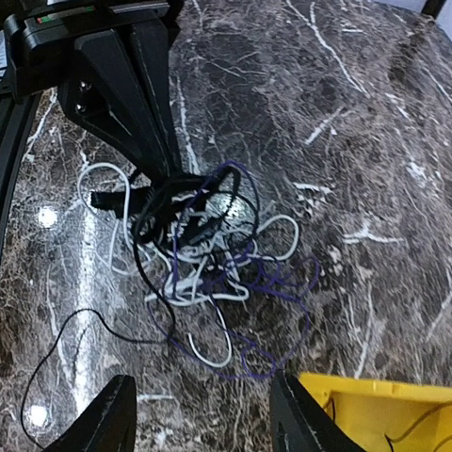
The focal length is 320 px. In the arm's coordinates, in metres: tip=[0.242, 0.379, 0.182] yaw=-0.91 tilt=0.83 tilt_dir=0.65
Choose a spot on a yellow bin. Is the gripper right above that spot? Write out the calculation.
Yellow bin: pixel (371, 410)
Going straight down, the gripper lands at: (200, 365)
Error right in the picture ≈ 0.152 m
Error up in the picture ≈ -0.052 m
Picture right, in the arm's axes = (cos(yaw), sin(yaw)) = (cos(-0.91), sin(-0.91)) = (0.614, -0.790)
Picture up, in the arm's axes = (-sin(yaw), cos(yaw)) = (0.790, 0.614)
Move = error right × picture right + error up × picture up = 0.152 × (0.614, -0.790) + (-0.052) × (0.790, 0.614) = (0.052, -0.152) m
Goal = tip + move = (0.242, 0.379) + (0.052, -0.152) = (0.294, 0.227) m
Distance to move = √(0.052² + (-0.152)²) = 0.161 m
Lined up (within 0.02 m)? 0.161 ≥ 0.02, so no
